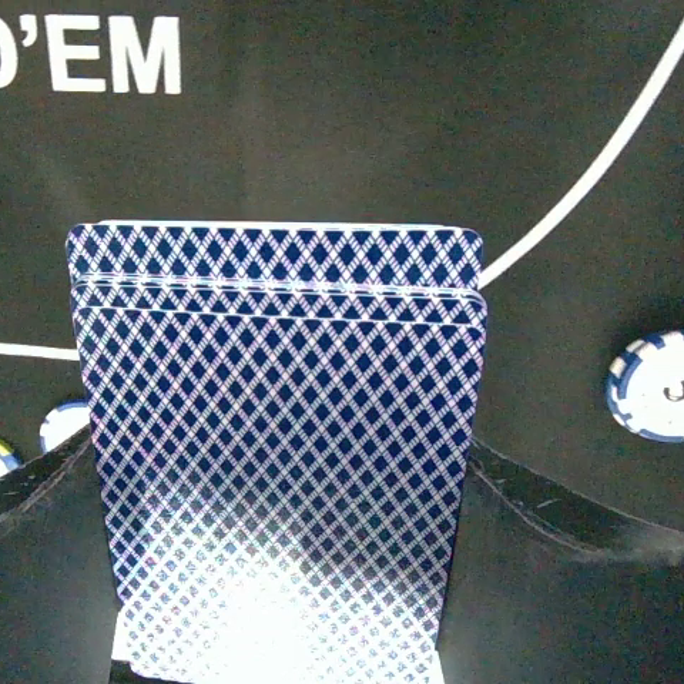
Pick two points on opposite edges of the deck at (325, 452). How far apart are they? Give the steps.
True size ~ 6.4 cm
Opposite edges: (94, 452), (469, 452)
Size in the image = 469 - 94 = 375 px
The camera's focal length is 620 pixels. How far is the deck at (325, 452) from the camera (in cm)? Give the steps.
Distance = focal length * true size / size in the image = 620 * 6.4 / 375 = 10.6 cm
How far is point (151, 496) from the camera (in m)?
0.108
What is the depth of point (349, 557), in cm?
10.7
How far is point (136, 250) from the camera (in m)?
0.095
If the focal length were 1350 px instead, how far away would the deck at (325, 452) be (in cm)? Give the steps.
Distance = focal length * true size / size in the image = 1350 * 6.4 / 375 = 23.0 cm
